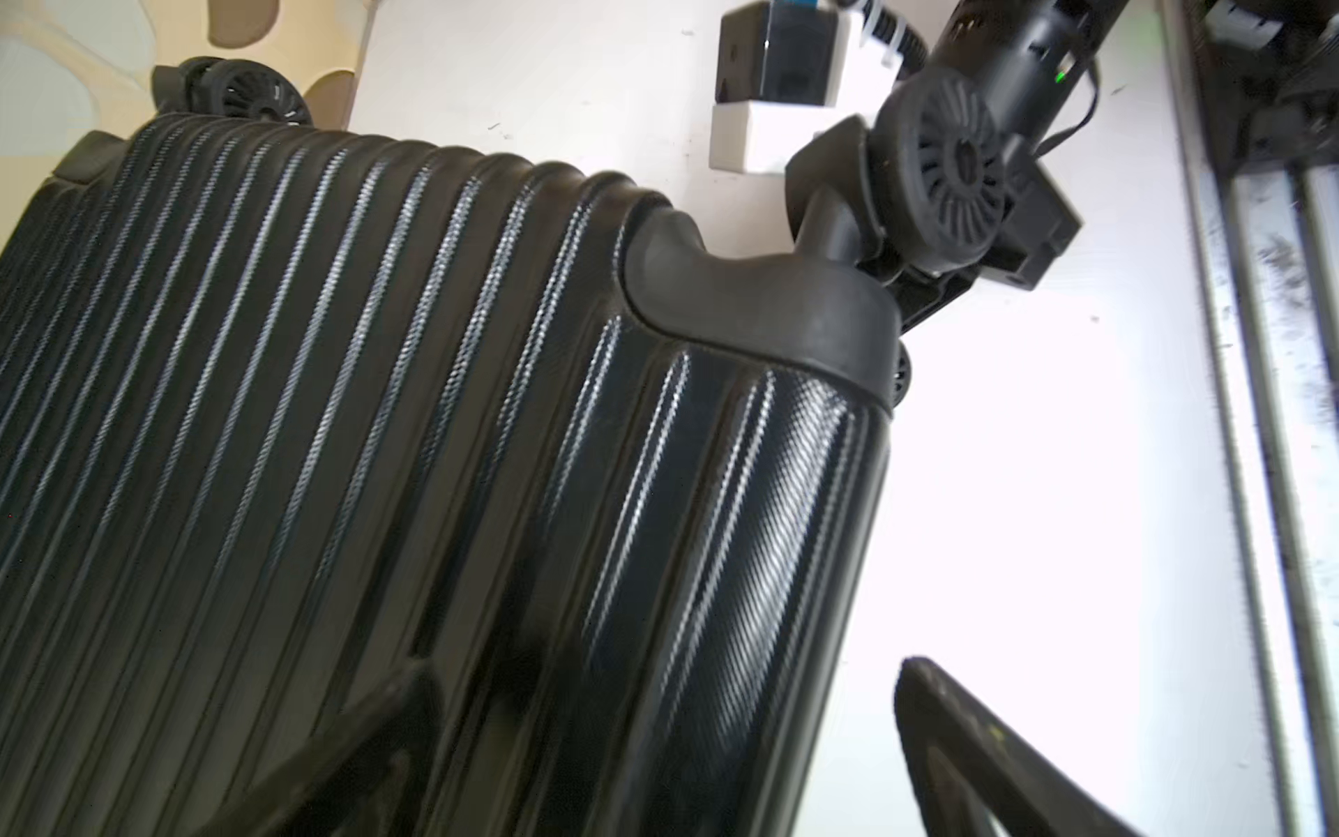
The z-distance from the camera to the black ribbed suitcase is thirteen centimetres.
